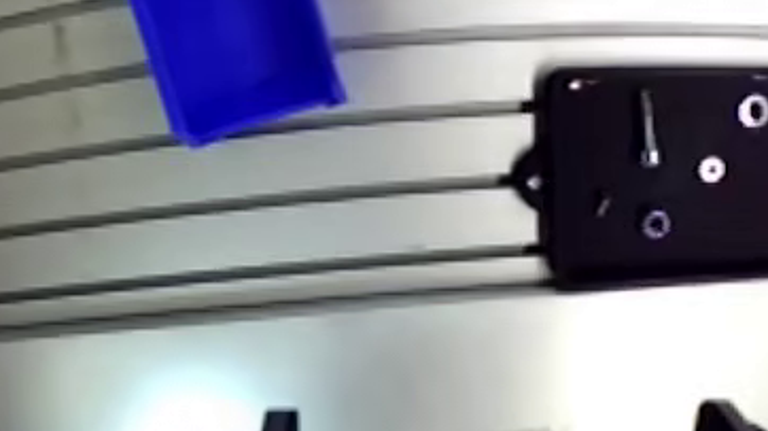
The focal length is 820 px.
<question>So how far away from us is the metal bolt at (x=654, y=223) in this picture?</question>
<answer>21.1 inches.</answer>
